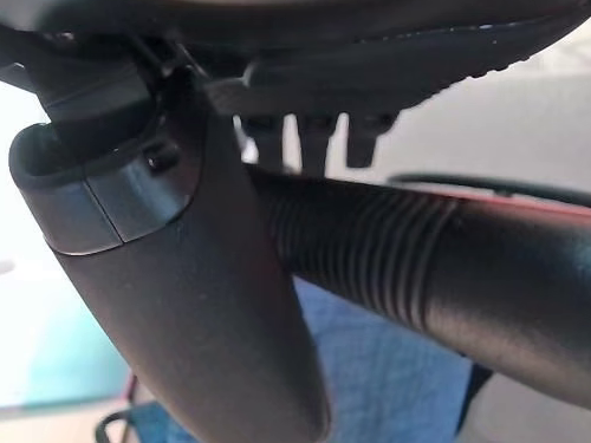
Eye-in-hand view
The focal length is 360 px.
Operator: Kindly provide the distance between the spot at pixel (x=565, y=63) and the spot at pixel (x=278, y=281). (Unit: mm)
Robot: Around 894 mm.
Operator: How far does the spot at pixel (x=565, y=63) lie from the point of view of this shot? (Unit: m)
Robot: Around 0.730 m.
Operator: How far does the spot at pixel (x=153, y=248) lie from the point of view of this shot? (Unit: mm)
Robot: Around 60 mm.
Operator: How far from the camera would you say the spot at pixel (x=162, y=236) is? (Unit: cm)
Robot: Around 5.9 cm.
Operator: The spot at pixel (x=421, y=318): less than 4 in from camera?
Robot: Yes.
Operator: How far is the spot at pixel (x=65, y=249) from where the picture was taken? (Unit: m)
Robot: Around 0.057 m.
